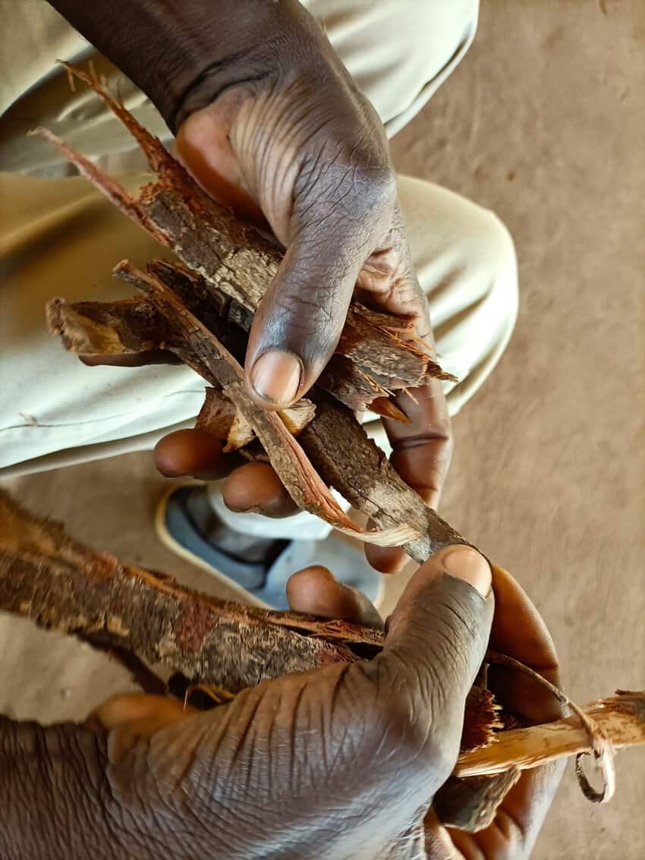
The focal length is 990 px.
How much does the bundle of bark strips at x=218, y=347 measure along its longest side? (Unit: millimetres) Reply in plain English. -> 168 mm.
Report the longest visible dimension of the piece of tree bark at x=247, y=259. (Unit: millimetres) Reply in plain English. -> My estimate is 128 mm.
Not the pixel distance, the real one: how far is the piece of tree bark at x=247, y=259 from the bundle of bark strips at x=218, y=347? (Unit: millimetres) Reply in plain English. -> Roughly 27 mm in a straight line.
What depth would a depth sensor at the camera report for the thin string? (Unit: millimetres) Reply in plain English. -> Somewhere near 251 mm.
